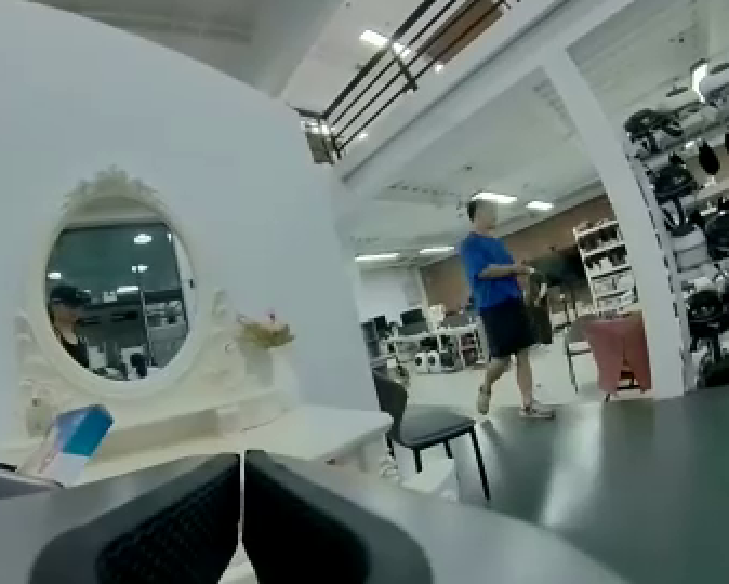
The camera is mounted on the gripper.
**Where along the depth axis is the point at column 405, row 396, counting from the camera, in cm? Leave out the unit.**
138

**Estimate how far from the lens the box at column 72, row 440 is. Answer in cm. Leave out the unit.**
14

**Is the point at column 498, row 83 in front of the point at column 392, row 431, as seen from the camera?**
No.

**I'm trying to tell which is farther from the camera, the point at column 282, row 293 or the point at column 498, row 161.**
point at column 498, row 161

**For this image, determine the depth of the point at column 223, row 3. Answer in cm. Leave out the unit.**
336

